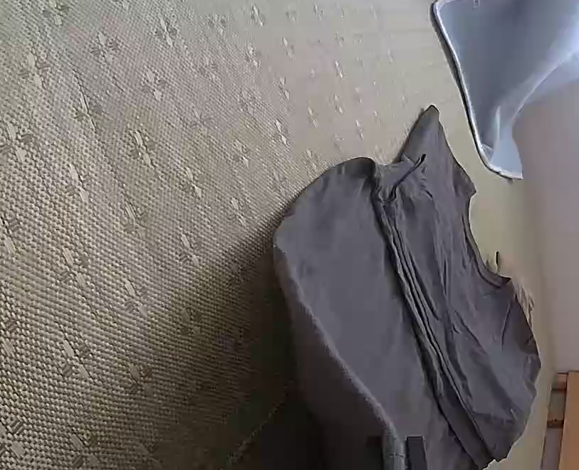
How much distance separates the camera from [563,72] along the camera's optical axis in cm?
86.2

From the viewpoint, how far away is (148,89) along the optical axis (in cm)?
23.3

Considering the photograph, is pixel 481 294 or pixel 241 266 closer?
pixel 241 266

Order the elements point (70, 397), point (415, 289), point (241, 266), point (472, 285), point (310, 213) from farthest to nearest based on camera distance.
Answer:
point (472, 285) > point (415, 289) > point (310, 213) > point (241, 266) > point (70, 397)

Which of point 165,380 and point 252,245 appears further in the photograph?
point 252,245

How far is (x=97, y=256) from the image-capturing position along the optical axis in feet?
0.650

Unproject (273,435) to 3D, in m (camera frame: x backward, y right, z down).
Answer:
(-0.264, -0.014, 0.128)

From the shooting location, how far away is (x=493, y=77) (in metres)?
0.801

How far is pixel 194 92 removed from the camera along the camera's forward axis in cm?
26.0

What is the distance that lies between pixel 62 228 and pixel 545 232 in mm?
1498

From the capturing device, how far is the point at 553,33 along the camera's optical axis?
2.462 feet

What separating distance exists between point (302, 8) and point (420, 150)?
0.709 feet

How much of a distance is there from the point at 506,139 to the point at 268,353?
38.81 inches

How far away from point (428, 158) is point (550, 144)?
97.9 centimetres

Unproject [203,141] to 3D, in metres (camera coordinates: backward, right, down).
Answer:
(-0.263, -0.054, -0.058)

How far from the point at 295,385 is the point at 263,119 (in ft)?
0.618

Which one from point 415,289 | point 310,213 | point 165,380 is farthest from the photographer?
point 415,289

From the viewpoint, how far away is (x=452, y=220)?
55.6 cm

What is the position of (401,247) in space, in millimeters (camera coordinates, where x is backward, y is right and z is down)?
(-410, 106, 11)

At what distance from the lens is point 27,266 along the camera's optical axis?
16.9cm

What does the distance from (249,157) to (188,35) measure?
3.72 inches

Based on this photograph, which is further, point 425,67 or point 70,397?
point 425,67

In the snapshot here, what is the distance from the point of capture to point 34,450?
150 mm
